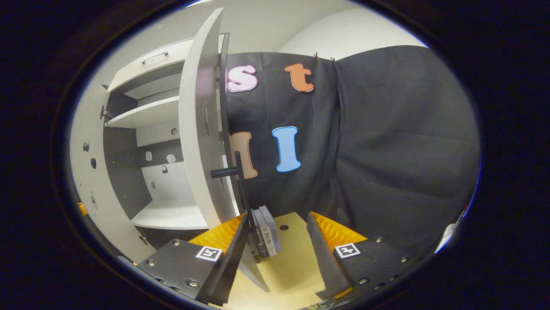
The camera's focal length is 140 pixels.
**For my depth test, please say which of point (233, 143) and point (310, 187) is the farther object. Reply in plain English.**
Point (310, 187) is the farther one.

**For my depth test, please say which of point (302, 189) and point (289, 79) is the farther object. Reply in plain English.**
Point (302, 189) is the farther one.

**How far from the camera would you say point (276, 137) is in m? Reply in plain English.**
The camera is 1.00 m from point (276, 137).

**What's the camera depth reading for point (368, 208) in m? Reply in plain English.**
It's 0.92 m away.

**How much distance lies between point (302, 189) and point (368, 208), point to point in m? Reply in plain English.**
Looks like 0.63 m.

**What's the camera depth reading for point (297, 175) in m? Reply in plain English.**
Approximately 1.12 m.

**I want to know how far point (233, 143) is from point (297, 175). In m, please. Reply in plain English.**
Around 0.58 m.

